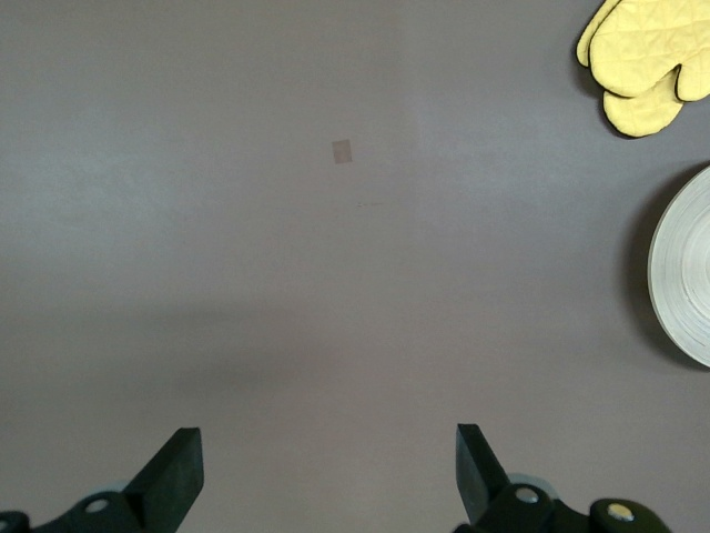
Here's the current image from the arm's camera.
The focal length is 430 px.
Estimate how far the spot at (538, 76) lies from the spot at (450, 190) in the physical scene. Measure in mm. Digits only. 187
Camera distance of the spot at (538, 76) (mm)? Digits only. 564
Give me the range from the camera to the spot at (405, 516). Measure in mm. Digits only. 640
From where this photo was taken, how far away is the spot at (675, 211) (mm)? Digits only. 542
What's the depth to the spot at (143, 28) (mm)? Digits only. 565
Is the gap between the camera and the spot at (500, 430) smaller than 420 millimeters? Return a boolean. false
